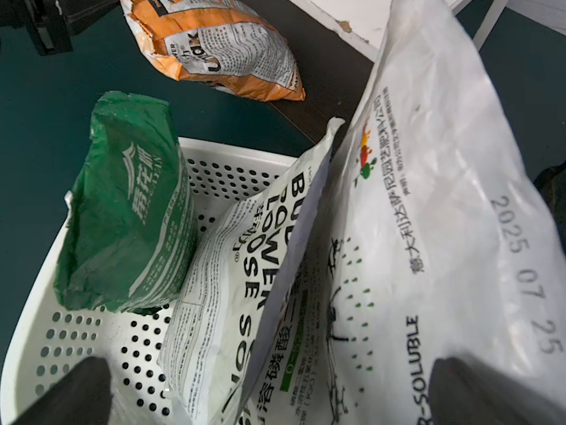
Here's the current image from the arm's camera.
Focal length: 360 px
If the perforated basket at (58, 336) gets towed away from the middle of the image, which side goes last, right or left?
right
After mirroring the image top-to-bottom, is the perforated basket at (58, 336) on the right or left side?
left
